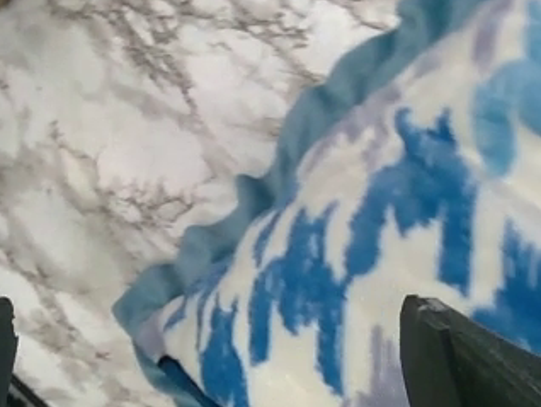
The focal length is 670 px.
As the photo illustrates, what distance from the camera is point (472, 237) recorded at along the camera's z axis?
27.2cm

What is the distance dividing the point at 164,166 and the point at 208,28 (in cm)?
9.9

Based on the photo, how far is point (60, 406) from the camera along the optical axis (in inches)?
21.18

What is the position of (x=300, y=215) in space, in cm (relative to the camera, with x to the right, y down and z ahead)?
(1.4, 0.6, 33.3)

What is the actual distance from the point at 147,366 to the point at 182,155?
0.148 meters

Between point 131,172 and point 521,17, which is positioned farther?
point 131,172

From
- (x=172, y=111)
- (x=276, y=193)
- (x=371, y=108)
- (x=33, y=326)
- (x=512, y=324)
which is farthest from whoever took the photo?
(x=33, y=326)

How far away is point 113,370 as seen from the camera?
0.506m

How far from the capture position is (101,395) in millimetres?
514

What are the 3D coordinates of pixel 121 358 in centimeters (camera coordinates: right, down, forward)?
(-11.4, 11.8, 50.0)

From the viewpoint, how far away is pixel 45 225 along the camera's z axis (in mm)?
533

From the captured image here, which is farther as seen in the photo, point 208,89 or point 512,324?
point 208,89

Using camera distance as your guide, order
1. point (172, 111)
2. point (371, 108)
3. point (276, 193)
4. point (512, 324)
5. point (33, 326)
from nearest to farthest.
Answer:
point (512, 324) < point (371, 108) < point (276, 193) < point (172, 111) < point (33, 326)

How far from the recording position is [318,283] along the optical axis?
0.308 m

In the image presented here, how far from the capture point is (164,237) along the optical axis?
0.472 meters

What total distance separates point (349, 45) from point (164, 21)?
0.140m

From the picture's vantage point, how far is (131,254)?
488mm

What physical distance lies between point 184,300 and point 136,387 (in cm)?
11.6

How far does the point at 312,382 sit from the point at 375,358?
3.5cm

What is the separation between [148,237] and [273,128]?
0.128 m

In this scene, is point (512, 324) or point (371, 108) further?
point (371, 108)

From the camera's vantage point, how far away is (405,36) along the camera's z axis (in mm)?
359

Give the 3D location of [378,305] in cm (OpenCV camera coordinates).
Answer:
(4.6, 4.4, 29.0)
